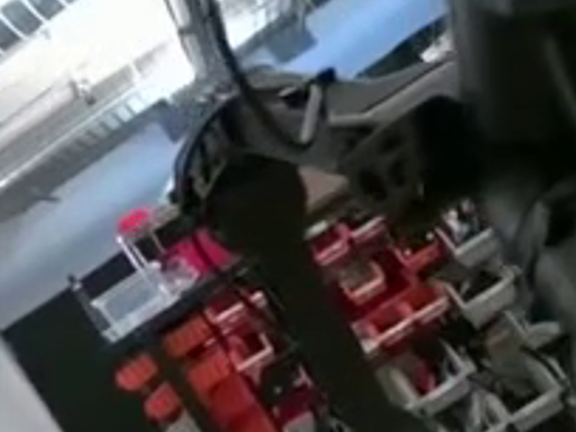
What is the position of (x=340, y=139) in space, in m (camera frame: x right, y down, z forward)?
(0.023, -0.034, 0.443)

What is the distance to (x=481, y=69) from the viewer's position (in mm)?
338

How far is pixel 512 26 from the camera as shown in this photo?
1.050 ft

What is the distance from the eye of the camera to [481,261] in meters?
2.361

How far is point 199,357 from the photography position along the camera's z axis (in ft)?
9.062

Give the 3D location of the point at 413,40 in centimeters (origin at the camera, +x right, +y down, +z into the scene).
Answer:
(63.8, -89.9, 504.1)

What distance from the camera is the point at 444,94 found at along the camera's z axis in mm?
376

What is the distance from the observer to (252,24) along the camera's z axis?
5.021 metres

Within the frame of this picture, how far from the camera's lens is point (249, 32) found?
16.479 ft

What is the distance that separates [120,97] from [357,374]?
428.9 cm

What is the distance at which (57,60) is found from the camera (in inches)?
178.34

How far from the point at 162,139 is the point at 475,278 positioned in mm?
2969

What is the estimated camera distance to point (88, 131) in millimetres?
4784

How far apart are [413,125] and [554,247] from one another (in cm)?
8.2

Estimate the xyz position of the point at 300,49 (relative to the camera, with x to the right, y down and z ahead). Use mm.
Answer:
(48, -864, 5011)
